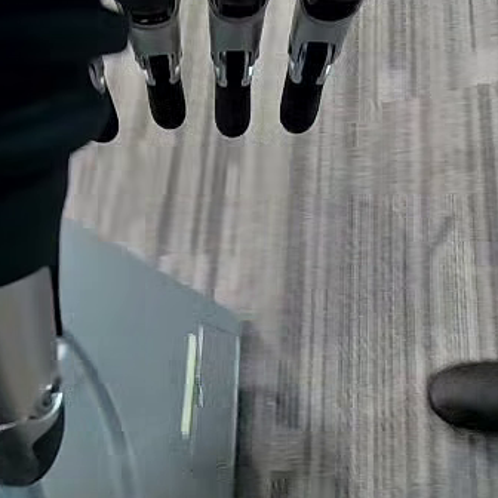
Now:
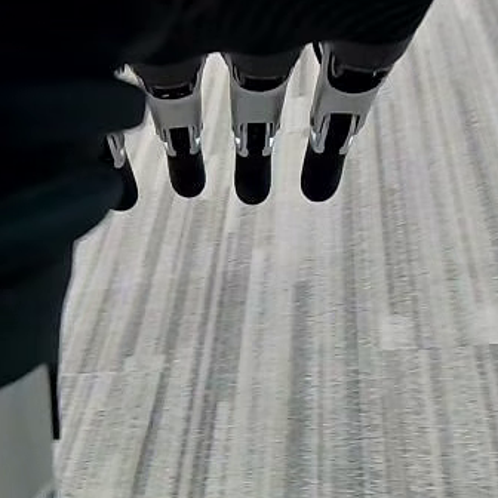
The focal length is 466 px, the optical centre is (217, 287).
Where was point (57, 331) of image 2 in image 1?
on the gripper
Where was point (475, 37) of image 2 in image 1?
out of view
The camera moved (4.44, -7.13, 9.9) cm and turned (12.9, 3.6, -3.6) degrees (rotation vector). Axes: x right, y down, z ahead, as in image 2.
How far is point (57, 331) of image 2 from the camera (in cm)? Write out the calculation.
Same point in image 1: it moves with the camera, so can't triangulate
Estimated depth ≈ 6.6 cm
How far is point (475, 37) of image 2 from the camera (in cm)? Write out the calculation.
Same point in image 1: out of view, so can't triangulate
Estimated depth ≈ 77.2 cm
